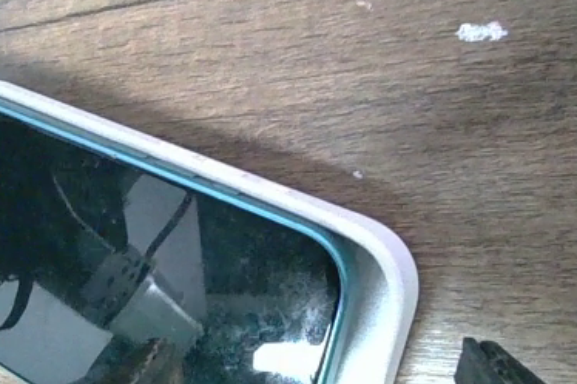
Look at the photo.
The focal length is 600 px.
the phone @ (x=54, y=245) lateral displacement (cm; use signs: + is right) = -7
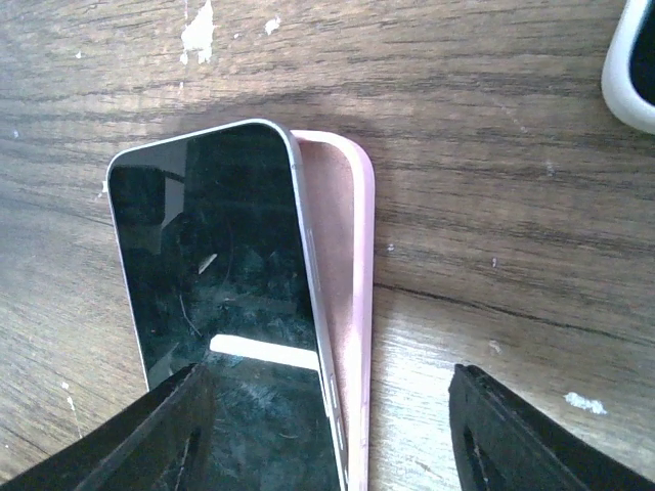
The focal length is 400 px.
the phone @ (x=210, y=212) lateral displacement (cm; count right as positive) = -4
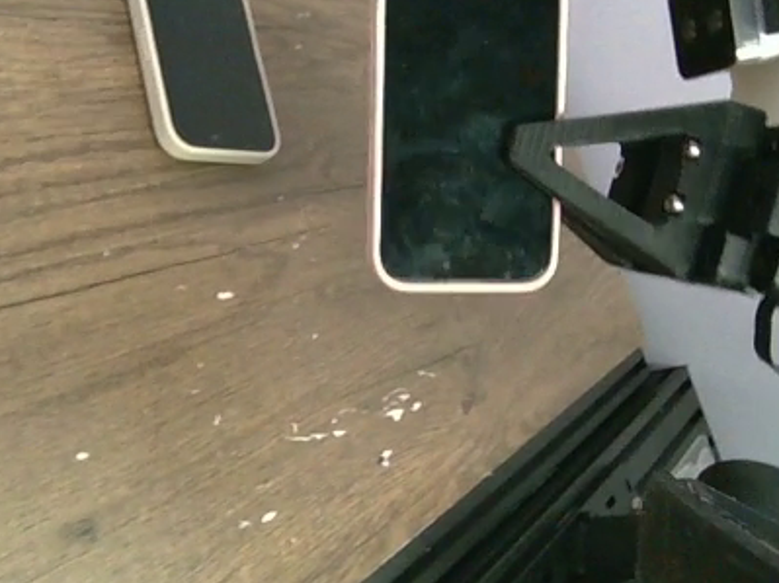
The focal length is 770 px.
the phone @ (x=211, y=106) lateral displacement (cm; count right as positive) = -3
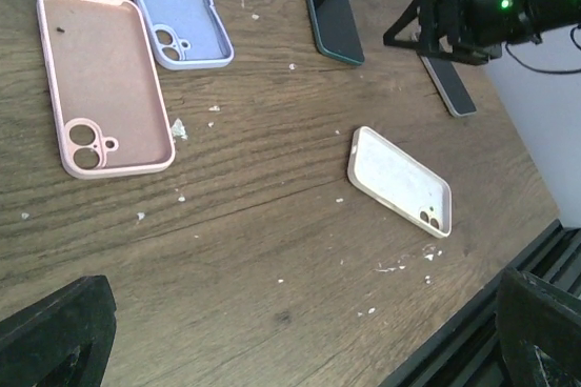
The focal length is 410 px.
the white phone case @ (x=380, y=168) lateral displacement (cm; use signs: + is right) = 9
